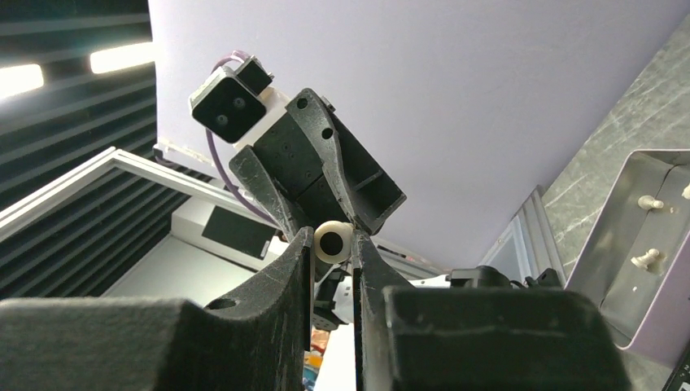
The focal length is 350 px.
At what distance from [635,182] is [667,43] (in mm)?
229

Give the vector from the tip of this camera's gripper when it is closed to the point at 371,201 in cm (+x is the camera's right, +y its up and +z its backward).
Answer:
(1.9, 1.4, -7.9)

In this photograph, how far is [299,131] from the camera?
0.805 feet

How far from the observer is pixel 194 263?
355.7 centimetres

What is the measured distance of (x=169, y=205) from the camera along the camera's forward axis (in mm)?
3736

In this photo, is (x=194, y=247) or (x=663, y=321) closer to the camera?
(x=663, y=321)

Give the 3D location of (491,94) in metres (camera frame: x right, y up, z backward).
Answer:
(0.237, 0.167, -0.597)

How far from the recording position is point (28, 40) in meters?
2.033

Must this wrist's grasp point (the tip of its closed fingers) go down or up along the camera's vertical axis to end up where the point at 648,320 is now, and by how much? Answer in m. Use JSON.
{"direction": "down", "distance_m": 0.089}

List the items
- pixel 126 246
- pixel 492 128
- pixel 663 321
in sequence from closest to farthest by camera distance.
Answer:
pixel 663 321 < pixel 492 128 < pixel 126 246

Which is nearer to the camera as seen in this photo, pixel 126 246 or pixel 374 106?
pixel 374 106

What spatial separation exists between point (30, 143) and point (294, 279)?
9.815 feet

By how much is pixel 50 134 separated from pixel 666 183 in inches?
123.00

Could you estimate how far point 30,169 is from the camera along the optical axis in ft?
7.674

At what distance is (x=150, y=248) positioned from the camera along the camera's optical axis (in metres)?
3.662

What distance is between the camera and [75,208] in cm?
279.7

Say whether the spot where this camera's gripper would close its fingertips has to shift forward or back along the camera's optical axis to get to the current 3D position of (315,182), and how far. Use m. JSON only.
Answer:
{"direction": "forward", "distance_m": 0.093}

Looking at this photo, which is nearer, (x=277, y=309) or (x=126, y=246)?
(x=277, y=309)

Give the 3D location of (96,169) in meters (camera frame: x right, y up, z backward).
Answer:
(-0.568, 0.053, -0.778)

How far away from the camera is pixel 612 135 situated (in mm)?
512

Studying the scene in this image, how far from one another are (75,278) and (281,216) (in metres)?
3.703

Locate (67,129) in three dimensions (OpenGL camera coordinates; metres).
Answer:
(-1.986, 0.447, -2.445)

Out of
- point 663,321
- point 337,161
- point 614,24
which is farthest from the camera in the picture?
point 614,24

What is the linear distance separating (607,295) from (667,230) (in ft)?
0.315

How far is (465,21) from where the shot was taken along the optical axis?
0.544 m

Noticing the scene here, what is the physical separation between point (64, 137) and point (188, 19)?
7.951 ft

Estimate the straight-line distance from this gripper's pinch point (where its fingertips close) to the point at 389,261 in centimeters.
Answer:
72.0
